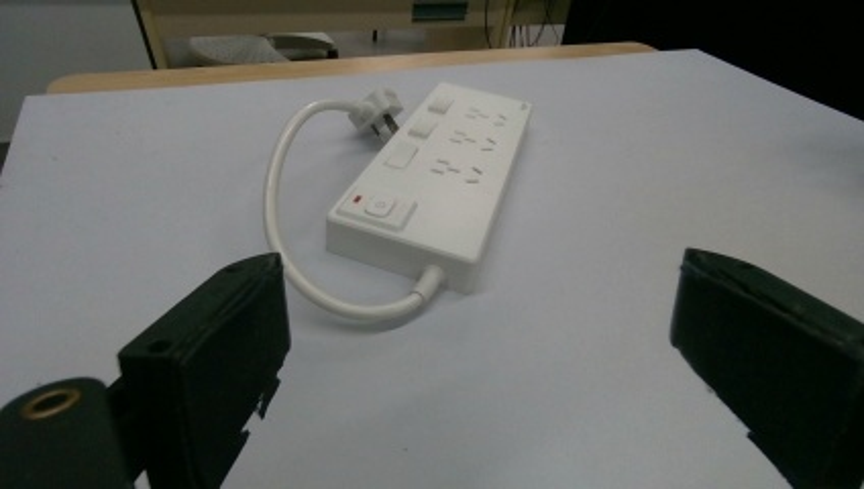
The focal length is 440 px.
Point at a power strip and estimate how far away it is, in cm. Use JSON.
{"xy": [412, 216], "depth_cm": 24.5}
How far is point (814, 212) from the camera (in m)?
0.346
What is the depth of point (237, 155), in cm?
31.3
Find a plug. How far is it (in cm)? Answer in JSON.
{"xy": [375, 111], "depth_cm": 32.4}
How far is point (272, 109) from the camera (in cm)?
37.0
